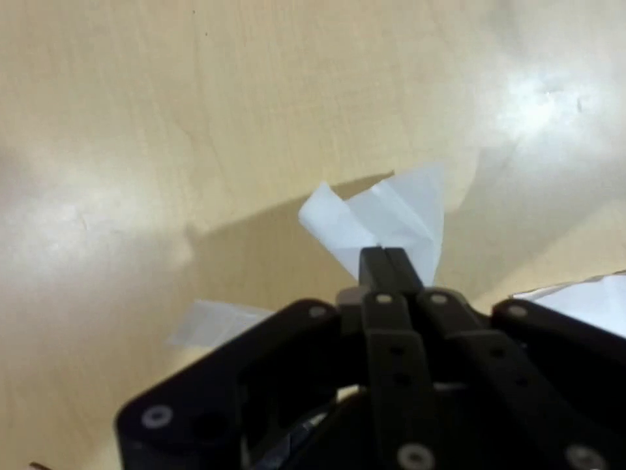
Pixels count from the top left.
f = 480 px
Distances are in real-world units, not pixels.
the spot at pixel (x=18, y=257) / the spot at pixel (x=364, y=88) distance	0.335 m
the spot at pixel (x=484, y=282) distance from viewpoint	0.399 m
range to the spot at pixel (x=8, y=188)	0.412 m
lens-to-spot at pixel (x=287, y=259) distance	0.405 m
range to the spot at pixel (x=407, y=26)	0.378 m
